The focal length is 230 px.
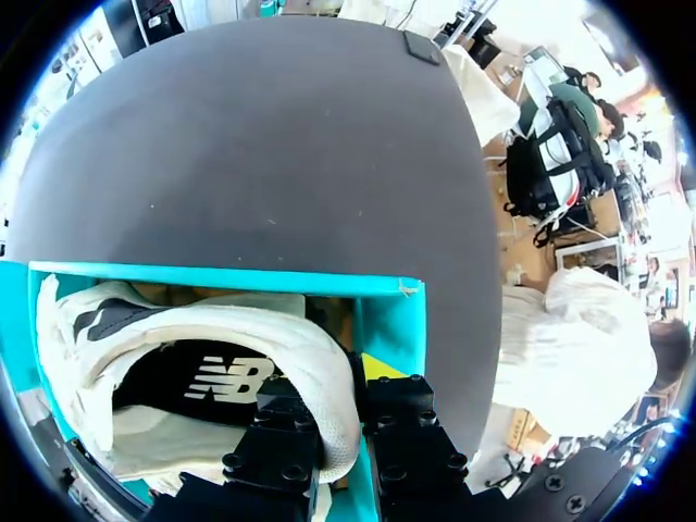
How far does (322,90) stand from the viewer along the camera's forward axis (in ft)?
0.89

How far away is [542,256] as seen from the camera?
4.413 feet

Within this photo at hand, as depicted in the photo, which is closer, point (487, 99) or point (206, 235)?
point (206, 235)

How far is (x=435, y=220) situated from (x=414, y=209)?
1.26 inches

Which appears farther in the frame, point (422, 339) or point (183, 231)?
point (183, 231)

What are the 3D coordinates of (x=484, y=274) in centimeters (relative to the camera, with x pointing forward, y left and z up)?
(28.8, -19.9, -1.2)

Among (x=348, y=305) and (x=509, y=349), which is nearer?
(x=348, y=305)

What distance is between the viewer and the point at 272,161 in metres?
0.24

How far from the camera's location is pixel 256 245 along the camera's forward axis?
0.762ft

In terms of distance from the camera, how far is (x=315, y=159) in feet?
0.84

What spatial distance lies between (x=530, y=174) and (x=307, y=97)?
91.2cm

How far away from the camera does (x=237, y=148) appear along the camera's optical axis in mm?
237

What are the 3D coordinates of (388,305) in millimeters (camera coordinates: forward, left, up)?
(141, -27, -24)

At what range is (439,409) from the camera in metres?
0.26

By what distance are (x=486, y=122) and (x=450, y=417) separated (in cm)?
103.8

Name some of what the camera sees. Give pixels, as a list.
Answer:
- dark insole [208,381]

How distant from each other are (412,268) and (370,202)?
0.09 metres

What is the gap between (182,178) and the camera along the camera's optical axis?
0.720ft
